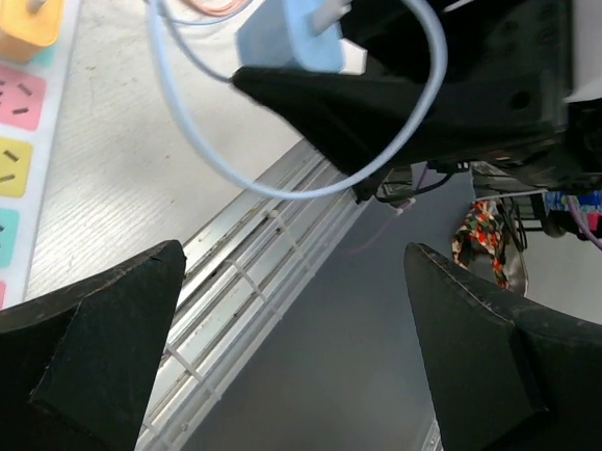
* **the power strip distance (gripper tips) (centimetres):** 21.1
